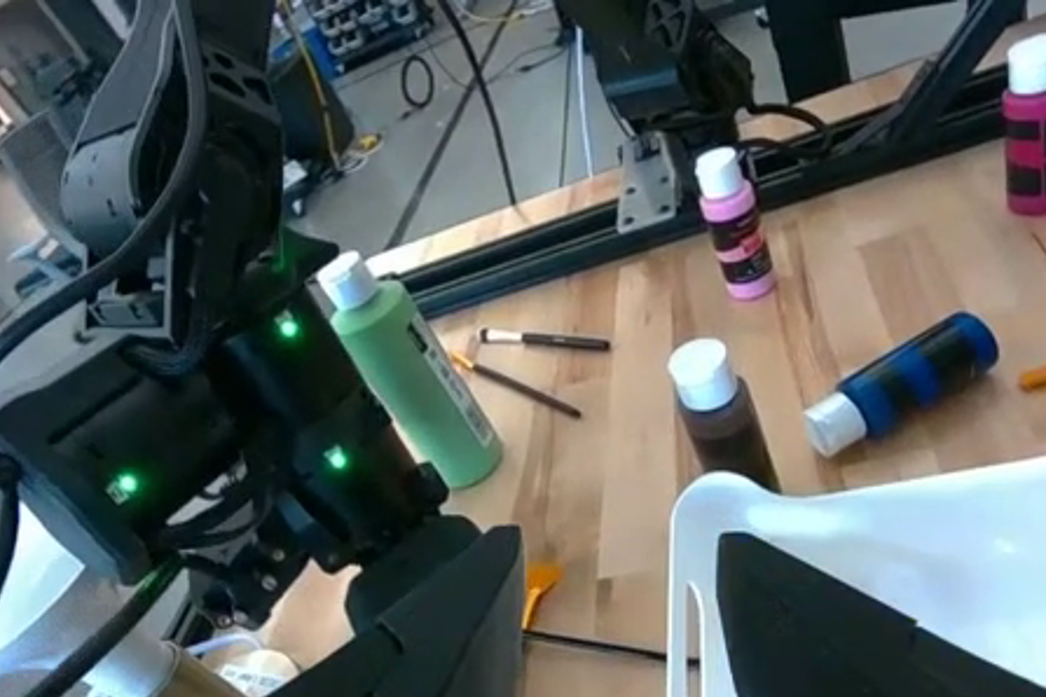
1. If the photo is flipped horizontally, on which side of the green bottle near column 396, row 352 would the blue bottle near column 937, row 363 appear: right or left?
left
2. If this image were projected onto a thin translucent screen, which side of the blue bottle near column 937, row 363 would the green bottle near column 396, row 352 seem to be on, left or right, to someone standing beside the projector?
left
